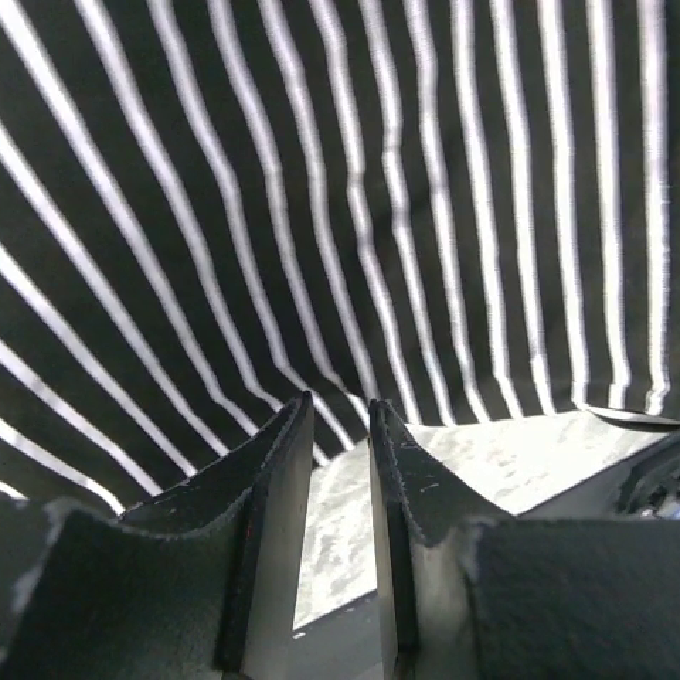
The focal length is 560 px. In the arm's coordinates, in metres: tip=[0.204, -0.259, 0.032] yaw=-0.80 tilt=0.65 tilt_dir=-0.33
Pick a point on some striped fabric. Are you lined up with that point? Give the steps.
Striped fabric: pixel (196, 211)
Going straight down, the gripper lands at: (312, 379)
Error right in the image ≈ -0.025 m
Error up in the image ≈ 0.056 m
Image right, in the arm's axes = (cos(yaw), sin(yaw)) = (cos(-0.80), sin(-0.80)) = (0.697, -0.717)
Image up, in the arm's axes = (-sin(yaw), cos(yaw)) = (0.717, 0.697)
Move = error right * image right + error up * image up = -0.025 * (0.697, -0.717) + 0.056 * (0.717, 0.697) = (0.023, 0.057) m
Goal = tip + move = (0.204, -0.259) + (0.023, 0.057) = (0.227, -0.202) m
Distance to move = sqrt(0.023^2 + 0.057^2) = 0.061 m
Lined up (within 0.02 m)? 0.061 >= 0.02, so no
